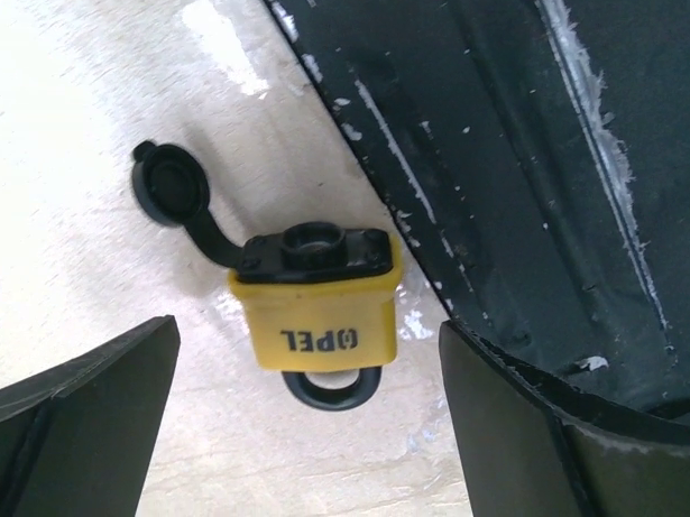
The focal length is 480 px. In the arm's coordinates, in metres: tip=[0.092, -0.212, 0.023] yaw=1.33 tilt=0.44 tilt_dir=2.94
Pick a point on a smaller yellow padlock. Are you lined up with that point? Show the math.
Smaller yellow padlock: at (313, 278)
Spot straight below the gripper: (306, 331)
Offset right in the image ≈ 0.002 m
Offset up in the image ≈ 0.020 m
Image right, in the arm's axes = (cos(yaw), sin(yaw)) = (cos(1.33), sin(1.33)) = (0.238, 0.971)
Image up, in the arm's axes = (-sin(yaw), cos(yaw)) = (-0.971, 0.238)
Move = offset right * image right + offset up * image up = 0.002 * (0.238, 0.971) + 0.020 * (-0.971, 0.238) = (-0.019, 0.007) m
Goal = tip + move = (0.092, -0.212) + (-0.019, 0.007) = (0.073, -0.205) m
Distance to move = sqrt((-0.019)^2 + 0.007^2) = 0.02025 m
Lined up (within 0.02 m)? 0.02025 >= 0.02, so no
